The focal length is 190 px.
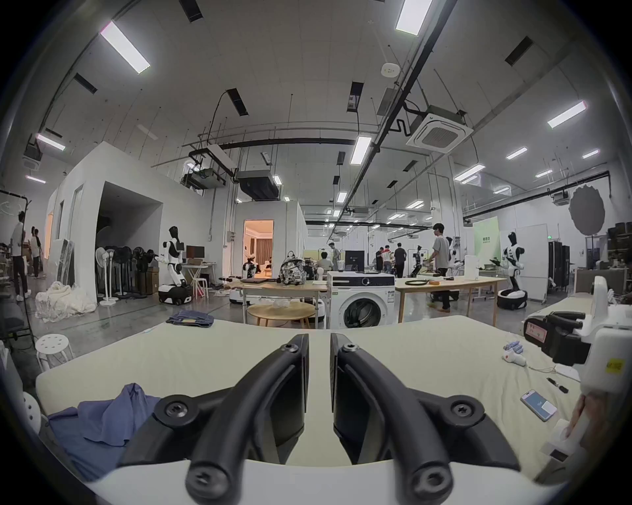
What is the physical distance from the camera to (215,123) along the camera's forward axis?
15.077 ft

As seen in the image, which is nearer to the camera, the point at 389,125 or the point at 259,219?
the point at 389,125

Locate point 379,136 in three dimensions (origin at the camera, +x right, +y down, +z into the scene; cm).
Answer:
(143.9, -265.0, 357.5)

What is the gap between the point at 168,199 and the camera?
393.0cm

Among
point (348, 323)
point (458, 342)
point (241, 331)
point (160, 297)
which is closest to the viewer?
point (458, 342)

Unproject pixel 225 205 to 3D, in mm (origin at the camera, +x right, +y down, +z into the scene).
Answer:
(-3109, -1644, 5832)

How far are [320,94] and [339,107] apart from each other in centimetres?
70.7

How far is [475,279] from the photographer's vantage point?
5.735 ft

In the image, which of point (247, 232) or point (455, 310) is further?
point (247, 232)

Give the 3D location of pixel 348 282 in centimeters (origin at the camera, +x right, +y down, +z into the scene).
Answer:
(27.7, 25.2, 159.0)

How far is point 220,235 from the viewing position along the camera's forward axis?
5.765m

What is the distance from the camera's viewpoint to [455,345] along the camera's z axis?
67.8 centimetres

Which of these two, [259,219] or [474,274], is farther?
[259,219]

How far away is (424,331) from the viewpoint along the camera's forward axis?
92.3cm

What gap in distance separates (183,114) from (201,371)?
683.1 centimetres

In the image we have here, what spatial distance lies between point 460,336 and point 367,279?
93.1 centimetres

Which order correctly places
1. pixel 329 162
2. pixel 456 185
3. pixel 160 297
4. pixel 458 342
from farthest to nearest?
pixel 329 162
pixel 456 185
pixel 160 297
pixel 458 342

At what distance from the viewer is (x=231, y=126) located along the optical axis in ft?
15.950

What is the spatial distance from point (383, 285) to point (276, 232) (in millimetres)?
5470

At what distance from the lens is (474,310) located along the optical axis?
107.37 inches

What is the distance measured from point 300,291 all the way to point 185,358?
3.860ft

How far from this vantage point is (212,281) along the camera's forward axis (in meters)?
5.589

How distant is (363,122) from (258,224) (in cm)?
511.0
